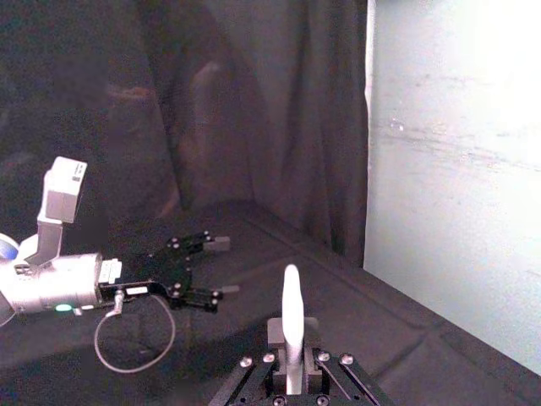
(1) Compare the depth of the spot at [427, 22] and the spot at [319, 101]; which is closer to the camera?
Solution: The spot at [427, 22]
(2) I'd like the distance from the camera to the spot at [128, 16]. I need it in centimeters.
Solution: About 66.4 centimetres
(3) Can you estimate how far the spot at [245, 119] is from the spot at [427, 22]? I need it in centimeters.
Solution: About 44.7 centimetres
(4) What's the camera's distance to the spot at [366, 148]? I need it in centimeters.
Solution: About 86.0 centimetres
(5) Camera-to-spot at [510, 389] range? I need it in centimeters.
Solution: About 35.0 centimetres
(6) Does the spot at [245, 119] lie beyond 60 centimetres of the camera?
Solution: Yep
